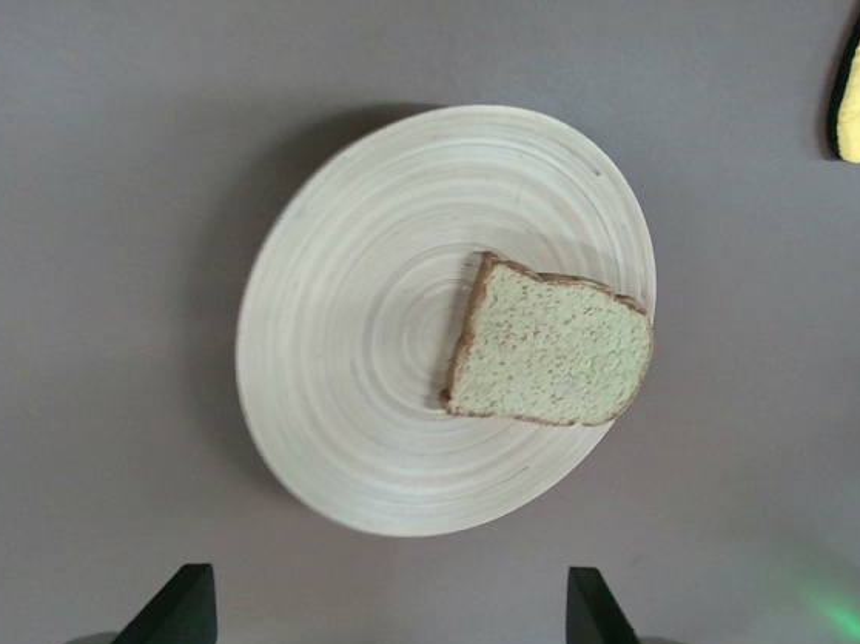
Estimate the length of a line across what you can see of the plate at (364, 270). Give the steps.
Real size ≈ 30.1 cm
Edge pixels: (361, 529), (522, 109)
Size in the image = √((522 - 361)² + (529 - 109)²) = 450 px
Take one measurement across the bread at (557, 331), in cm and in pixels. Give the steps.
Real size ≈ 11.0 cm
Edge pixels: (533, 421), (573, 276)
Size in the image = √((573 - 533)² + (421 - 276)²) = 150 px
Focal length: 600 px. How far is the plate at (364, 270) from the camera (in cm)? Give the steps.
Depth = focal length × real size / size in the image = 600 × 30.1 / 450 = 40.1 cm
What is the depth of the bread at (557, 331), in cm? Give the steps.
Depth = focal length × real size / size in the image = 600 × 11.0 / 150 = 44.0 cm
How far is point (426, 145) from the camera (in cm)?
34.0
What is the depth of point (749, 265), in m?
0.522
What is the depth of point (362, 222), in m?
0.357
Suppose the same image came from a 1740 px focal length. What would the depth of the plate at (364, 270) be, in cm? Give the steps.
Depth = focal length × real size / size in the image = 1740 × 30.1 / 450 = 116.4 cm
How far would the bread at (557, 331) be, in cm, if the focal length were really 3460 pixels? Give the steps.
Depth = focal length × real size / size in the image = 3460 × 11.0 / 150 = 253.7 cm
